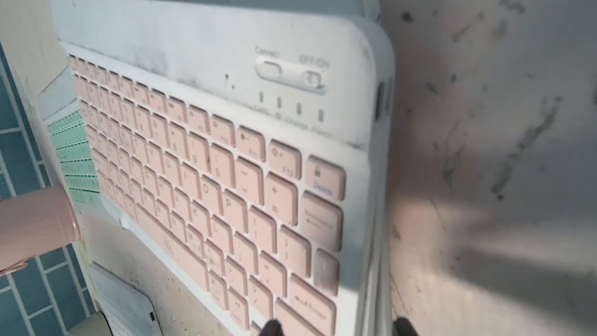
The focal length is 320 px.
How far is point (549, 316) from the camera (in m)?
0.088
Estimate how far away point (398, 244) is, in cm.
11.3
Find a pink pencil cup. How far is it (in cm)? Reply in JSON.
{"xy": [7, 231], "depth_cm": 43.1}
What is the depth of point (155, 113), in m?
0.153
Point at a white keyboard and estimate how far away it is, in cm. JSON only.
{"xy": [127, 308], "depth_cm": 39.6}
